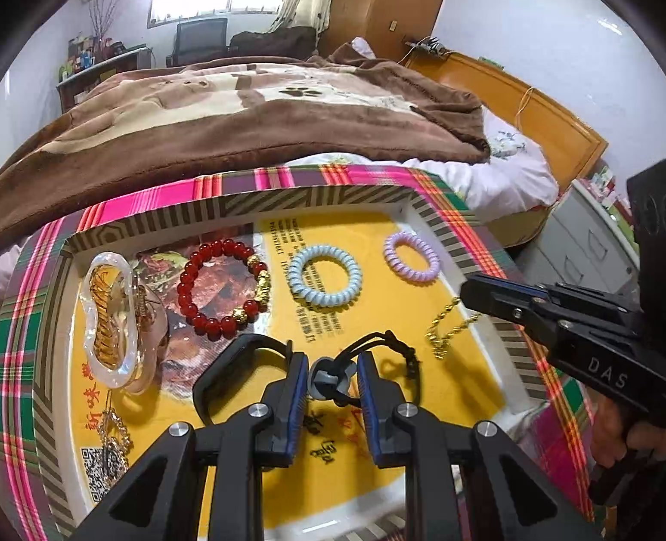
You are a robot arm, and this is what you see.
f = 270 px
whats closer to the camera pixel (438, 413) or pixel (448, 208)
pixel (438, 413)

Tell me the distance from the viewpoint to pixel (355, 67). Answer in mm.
1164

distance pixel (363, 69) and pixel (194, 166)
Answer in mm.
1308

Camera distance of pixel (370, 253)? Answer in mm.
220

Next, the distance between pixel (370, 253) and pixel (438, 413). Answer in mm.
136

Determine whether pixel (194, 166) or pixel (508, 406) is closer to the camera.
pixel (508, 406)

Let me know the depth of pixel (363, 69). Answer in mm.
1142

